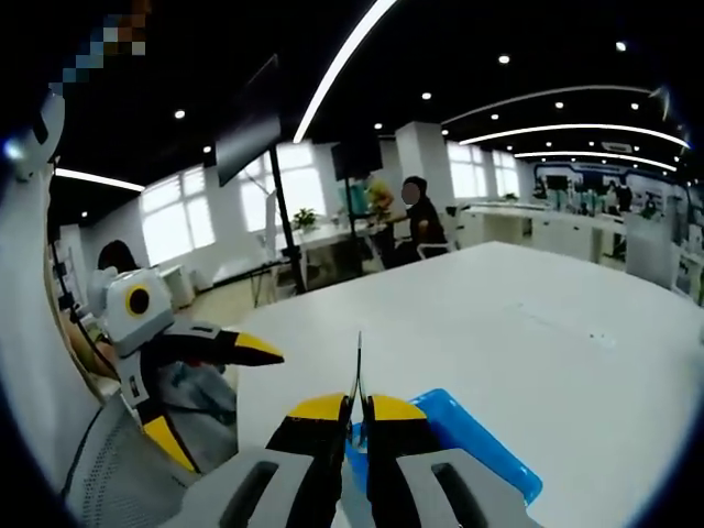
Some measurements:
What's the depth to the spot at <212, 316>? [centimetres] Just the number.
263
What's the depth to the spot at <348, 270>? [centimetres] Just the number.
275
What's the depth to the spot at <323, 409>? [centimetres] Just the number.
8
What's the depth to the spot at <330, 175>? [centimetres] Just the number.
412
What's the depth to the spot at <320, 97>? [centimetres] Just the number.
209
